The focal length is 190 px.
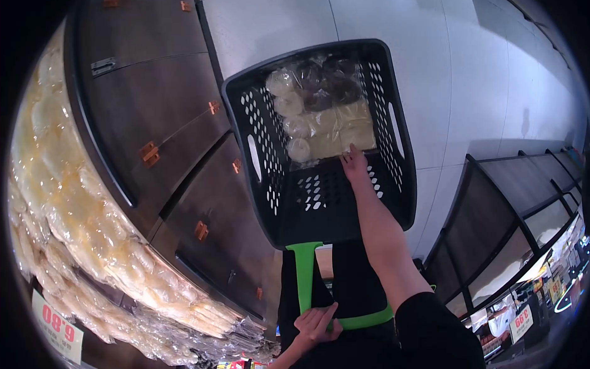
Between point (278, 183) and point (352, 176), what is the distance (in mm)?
229

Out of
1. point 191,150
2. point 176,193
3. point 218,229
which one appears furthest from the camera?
point 218,229

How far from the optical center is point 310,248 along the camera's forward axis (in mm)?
468

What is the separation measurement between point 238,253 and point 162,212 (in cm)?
44.6

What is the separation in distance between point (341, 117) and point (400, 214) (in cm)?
36.3

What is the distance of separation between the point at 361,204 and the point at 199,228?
0.48m

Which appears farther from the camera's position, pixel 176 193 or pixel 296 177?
pixel 296 177

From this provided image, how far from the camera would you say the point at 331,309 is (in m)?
0.34

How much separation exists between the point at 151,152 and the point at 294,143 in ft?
1.60

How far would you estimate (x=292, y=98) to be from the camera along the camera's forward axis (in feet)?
2.01

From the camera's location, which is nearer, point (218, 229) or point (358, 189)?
point (358, 189)

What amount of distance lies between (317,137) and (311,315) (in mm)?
545

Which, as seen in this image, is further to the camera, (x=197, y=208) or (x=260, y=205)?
(x=197, y=208)

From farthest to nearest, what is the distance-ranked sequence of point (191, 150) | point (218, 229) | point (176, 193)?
point (218, 229) → point (191, 150) → point (176, 193)

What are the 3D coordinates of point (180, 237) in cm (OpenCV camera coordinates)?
(-31.1, 13.8, 43.8)

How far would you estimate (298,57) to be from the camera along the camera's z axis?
53.3cm

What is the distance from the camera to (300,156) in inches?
27.99

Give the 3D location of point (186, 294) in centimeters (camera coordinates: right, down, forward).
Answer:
(-31.4, 30.8, 42.0)

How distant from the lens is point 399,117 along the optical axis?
35.3cm

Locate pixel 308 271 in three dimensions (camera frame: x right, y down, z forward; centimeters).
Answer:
(3.2, 21.3, 44.0)

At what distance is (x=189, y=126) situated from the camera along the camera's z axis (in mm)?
548

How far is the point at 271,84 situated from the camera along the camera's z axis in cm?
58.3

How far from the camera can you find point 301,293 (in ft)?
1.32
